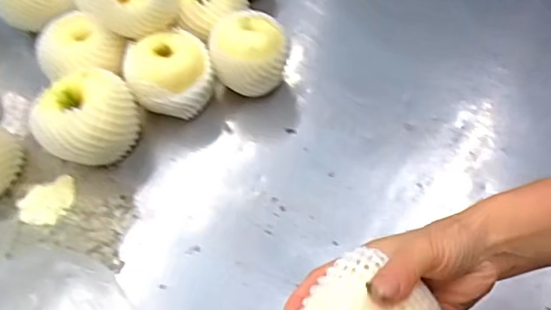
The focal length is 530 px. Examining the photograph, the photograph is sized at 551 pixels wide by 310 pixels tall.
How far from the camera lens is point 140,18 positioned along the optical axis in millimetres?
608

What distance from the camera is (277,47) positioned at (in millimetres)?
602

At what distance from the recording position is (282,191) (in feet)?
1.906

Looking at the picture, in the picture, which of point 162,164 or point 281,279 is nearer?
point 281,279

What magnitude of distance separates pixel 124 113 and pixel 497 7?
542mm

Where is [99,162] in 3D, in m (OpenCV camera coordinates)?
(-0.186, 0.007, 0.593)

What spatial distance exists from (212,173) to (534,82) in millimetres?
420

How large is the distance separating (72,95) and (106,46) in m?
0.092

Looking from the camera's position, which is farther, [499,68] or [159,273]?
[499,68]

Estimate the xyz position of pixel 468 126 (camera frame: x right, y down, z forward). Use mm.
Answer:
(233, -34, 610)

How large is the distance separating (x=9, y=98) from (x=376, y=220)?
48.6 cm

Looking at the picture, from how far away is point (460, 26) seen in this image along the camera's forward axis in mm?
723

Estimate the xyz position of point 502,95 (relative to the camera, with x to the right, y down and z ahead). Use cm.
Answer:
(28.7, -7.5, 63.1)

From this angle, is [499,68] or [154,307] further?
[499,68]

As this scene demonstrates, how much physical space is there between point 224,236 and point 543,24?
0.535 meters

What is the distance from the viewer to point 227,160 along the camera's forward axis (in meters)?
0.613

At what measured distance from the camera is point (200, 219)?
1.886ft

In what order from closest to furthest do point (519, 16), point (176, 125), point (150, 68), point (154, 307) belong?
point (154, 307), point (150, 68), point (176, 125), point (519, 16)

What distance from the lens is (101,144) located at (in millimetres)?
568

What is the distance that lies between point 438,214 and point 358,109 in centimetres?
15.7

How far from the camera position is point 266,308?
51.8 centimetres

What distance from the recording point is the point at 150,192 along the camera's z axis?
1.962ft

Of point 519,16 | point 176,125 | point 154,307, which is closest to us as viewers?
point 154,307
